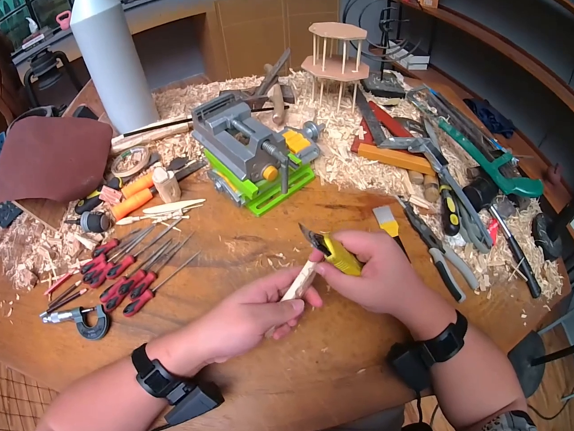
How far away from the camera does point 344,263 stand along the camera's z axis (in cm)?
25.8

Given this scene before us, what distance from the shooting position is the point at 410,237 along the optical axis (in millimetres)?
412

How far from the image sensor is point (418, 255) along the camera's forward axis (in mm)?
395

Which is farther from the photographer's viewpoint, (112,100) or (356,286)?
(112,100)

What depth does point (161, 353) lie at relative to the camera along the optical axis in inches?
9.10

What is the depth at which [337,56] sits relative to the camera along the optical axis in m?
0.565

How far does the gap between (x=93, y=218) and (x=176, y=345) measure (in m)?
0.283

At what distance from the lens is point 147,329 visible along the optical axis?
1.036 feet

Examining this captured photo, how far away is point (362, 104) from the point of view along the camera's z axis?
593mm

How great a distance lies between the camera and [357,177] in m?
0.479

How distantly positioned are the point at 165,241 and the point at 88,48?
40.5 centimetres

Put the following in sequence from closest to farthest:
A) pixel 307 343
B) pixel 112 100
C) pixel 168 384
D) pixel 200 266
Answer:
pixel 168 384
pixel 307 343
pixel 200 266
pixel 112 100

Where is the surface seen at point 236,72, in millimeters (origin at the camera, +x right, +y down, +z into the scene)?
(-334, -1037, 1782)

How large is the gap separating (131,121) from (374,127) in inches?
20.05

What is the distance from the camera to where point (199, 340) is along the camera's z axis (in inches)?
9.20

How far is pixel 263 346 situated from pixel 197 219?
223 millimetres

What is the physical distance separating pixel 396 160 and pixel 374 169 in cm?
4.4

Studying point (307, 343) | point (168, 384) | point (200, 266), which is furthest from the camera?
point (200, 266)

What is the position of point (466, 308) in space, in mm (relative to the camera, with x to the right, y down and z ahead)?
(269, 135, 325)

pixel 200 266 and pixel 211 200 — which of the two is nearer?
pixel 200 266

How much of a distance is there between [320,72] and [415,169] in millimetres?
265

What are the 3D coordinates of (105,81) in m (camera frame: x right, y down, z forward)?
(-0.348, -0.267, 0.409)
